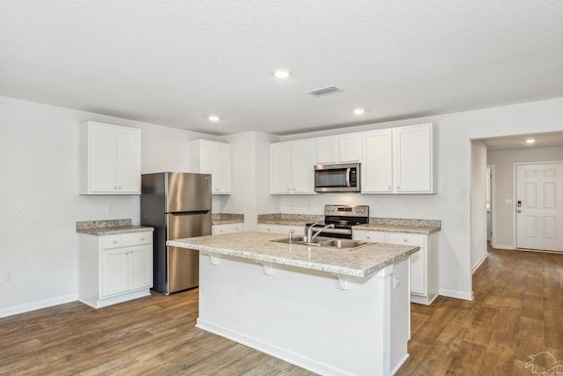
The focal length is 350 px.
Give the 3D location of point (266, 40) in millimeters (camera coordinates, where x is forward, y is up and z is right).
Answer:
(2386, 1011, -99)

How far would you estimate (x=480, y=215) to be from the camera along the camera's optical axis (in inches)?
257

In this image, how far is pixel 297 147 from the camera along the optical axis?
5.68 metres

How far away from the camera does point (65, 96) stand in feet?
12.4

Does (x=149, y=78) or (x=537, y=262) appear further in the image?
(x=537, y=262)

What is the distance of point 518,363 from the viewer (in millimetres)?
2694

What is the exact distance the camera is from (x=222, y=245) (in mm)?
2920

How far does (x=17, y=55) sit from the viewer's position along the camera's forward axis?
106 inches

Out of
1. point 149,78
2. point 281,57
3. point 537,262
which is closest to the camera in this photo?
point 281,57

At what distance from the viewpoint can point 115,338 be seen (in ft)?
10.7

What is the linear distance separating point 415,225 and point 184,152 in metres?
3.72

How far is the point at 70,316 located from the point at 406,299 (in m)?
3.52

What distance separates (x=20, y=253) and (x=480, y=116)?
567cm

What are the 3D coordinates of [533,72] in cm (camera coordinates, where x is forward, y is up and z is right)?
(297, 100, 218)

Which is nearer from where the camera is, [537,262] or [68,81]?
[68,81]

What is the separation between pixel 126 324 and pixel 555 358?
154 inches

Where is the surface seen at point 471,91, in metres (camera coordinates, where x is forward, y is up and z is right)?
(3.51, 0.99, 1.94)

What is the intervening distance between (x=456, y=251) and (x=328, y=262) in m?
3.00

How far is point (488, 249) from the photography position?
791 centimetres

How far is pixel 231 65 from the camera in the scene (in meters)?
2.87

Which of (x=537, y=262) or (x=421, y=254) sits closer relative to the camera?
(x=421, y=254)

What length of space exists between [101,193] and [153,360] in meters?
2.39

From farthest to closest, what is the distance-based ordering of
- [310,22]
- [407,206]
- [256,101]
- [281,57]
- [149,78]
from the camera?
1. [407,206]
2. [256,101]
3. [149,78]
4. [281,57]
5. [310,22]
